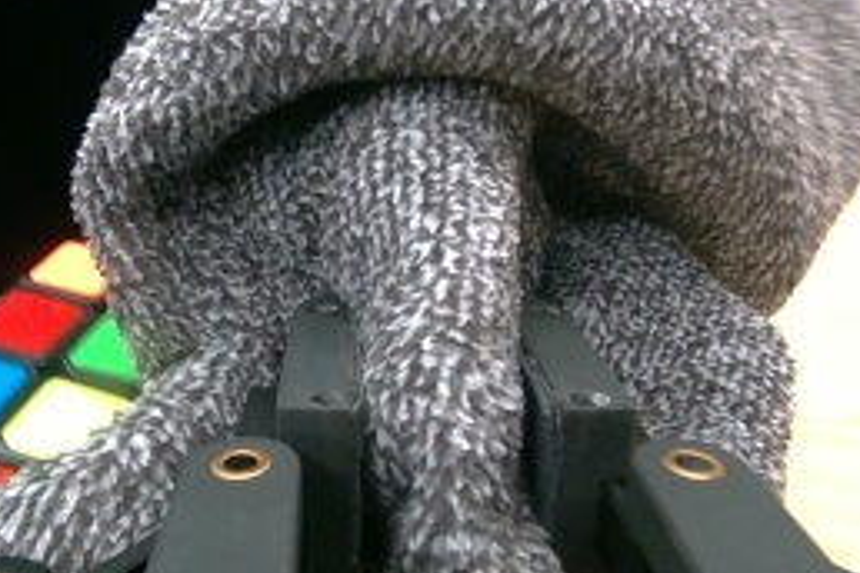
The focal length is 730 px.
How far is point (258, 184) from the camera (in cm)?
9.1
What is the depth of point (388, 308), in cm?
8.1
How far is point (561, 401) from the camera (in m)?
0.075
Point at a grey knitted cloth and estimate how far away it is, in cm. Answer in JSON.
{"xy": [458, 108], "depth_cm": 8.4}
